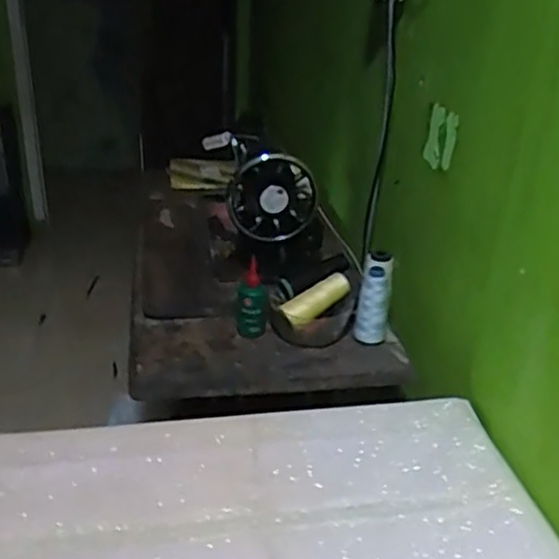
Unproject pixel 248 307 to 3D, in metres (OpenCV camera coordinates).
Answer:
(-0.043, 0.038, 0.919)

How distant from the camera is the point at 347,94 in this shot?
1216mm

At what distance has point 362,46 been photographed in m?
1.139

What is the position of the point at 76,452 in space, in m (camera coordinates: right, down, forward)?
(-0.221, 0.189, 0.721)

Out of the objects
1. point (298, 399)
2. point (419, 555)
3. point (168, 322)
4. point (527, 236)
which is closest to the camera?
point (419, 555)

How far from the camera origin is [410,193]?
1.006 metres

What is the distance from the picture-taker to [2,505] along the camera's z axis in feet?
2.185

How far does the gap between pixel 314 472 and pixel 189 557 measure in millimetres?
160

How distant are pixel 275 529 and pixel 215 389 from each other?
0.789ft

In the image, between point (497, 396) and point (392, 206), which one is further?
point (392, 206)

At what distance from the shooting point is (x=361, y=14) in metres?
1.076

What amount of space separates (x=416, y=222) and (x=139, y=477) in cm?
54.1

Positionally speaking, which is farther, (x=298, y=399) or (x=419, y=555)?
(x=298, y=399)

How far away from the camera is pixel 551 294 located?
0.675m

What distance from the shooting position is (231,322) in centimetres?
93.5

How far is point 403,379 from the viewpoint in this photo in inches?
35.41

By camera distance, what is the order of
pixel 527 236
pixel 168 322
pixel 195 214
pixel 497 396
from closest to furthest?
pixel 527 236
pixel 497 396
pixel 168 322
pixel 195 214

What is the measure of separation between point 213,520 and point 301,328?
328 mm

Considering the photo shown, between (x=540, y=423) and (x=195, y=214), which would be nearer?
(x=540, y=423)

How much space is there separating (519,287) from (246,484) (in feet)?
1.178

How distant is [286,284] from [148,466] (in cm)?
32.7

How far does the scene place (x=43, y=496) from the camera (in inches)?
26.70

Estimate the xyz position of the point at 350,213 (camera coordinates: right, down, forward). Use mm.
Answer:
(150, -140, 1418)
